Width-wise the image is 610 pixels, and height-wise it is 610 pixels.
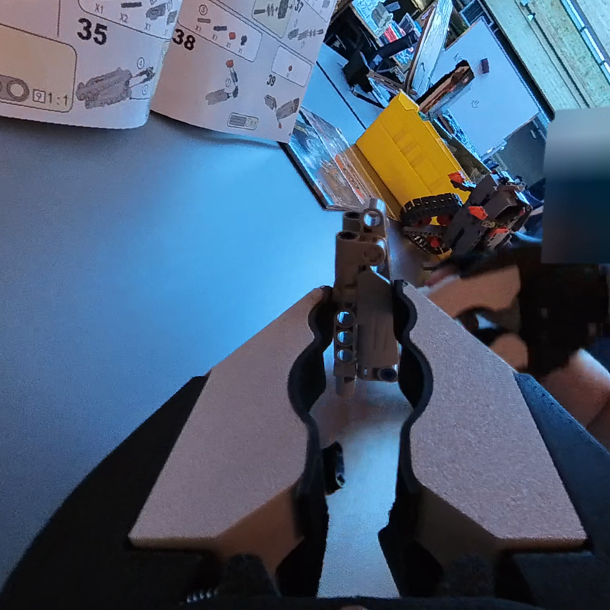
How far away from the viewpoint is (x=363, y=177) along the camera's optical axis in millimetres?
598

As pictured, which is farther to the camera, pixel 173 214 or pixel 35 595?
pixel 173 214

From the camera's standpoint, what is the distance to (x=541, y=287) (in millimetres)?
263

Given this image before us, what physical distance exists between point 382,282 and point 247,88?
0.245 m

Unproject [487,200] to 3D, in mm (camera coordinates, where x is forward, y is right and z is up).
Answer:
(535, 235, 131)

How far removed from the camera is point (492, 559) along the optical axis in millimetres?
58

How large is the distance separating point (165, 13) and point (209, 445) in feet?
0.710

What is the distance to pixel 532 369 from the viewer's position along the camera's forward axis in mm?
274

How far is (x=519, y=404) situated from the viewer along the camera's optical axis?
0.080 meters

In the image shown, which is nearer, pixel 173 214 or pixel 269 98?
pixel 173 214

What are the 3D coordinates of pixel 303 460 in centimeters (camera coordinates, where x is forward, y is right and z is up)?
(7.5, 0.0, -2.7)

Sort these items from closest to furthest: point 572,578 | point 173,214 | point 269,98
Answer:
point 572,578 < point 173,214 < point 269,98

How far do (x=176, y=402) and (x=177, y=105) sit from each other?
0.802 feet

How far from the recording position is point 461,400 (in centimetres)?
8.3

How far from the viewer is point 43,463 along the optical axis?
127 mm

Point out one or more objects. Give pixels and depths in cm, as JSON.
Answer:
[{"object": "grey table", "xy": [71, 258], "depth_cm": 17.6}, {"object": "grey brick assembly", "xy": [362, 303], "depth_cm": 14.0}]

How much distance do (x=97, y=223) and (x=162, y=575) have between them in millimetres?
164

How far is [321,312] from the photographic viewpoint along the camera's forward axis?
0.121 meters
